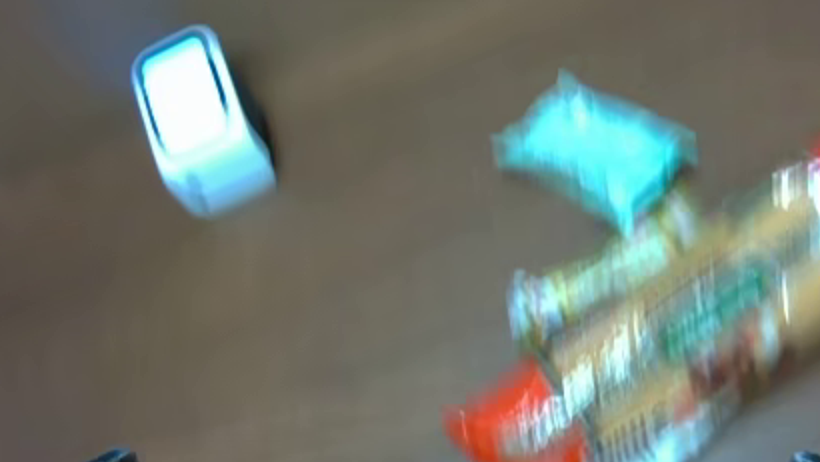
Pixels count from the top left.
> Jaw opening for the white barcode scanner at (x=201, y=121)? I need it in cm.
Around 9.7 centimeters across.
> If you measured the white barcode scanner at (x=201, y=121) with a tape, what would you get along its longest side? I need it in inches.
It's 6.5 inches long.
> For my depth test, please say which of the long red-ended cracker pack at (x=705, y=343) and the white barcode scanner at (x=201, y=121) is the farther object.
The farther one is the white barcode scanner.
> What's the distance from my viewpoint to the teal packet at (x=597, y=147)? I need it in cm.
Roughly 48.0 centimeters from the viewpoint.
